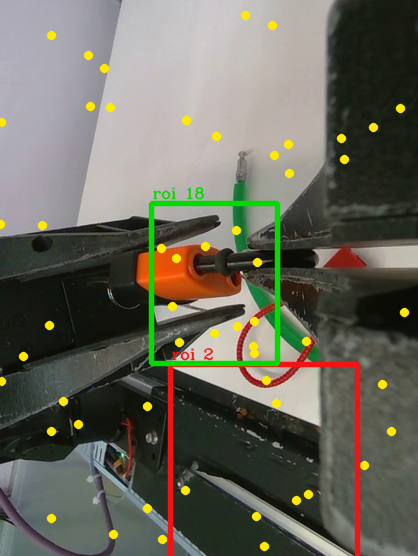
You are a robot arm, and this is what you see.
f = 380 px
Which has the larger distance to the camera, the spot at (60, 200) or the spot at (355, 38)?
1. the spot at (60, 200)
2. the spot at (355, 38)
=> 1.
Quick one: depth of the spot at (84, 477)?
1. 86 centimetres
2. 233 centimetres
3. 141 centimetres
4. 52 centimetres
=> 4.
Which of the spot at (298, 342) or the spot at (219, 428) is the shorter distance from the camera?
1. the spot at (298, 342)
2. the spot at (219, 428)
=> 1.
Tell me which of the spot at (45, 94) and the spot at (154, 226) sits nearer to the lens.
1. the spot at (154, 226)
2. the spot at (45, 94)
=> 1.
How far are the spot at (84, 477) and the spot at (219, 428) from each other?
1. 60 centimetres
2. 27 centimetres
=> 2.
